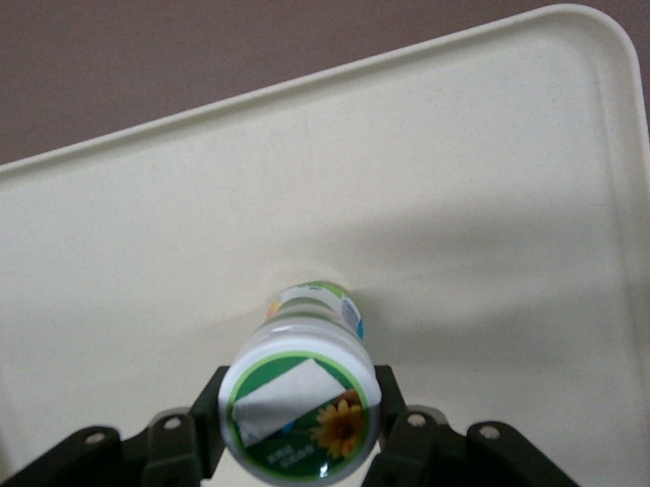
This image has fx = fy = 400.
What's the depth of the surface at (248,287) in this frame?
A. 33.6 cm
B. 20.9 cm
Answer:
B
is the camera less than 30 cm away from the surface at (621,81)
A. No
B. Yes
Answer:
B
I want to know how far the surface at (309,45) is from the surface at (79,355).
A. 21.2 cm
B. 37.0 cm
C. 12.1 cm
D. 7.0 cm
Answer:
A
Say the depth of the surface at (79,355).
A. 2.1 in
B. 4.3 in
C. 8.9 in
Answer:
C
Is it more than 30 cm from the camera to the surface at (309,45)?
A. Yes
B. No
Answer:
B
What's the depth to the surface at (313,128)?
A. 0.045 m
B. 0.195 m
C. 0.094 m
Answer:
B
